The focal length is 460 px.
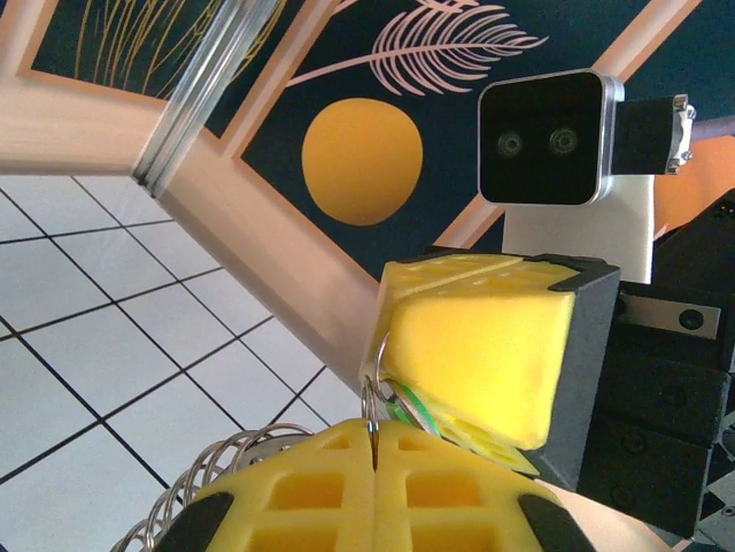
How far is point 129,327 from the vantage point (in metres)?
0.448

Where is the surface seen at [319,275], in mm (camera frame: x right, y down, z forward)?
(-70, -5, 700)

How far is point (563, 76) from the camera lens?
0.463 feet

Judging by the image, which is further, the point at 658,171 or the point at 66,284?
the point at 66,284

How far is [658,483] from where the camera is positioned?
119mm

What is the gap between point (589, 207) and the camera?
0.514 feet

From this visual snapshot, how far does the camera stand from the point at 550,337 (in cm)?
9.2

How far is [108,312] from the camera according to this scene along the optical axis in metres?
0.445

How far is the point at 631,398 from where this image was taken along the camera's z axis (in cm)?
12.9

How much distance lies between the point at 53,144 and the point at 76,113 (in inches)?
1.91

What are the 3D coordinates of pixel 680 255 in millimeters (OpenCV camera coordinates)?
(136, -10, 195)

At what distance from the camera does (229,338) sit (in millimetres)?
534

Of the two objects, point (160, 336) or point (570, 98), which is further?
point (160, 336)

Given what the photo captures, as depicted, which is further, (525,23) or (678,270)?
(525,23)

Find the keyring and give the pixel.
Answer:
(368, 403)

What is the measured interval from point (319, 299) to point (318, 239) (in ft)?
0.307

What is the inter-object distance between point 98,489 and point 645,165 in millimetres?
379

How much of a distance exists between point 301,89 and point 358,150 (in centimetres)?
12.1
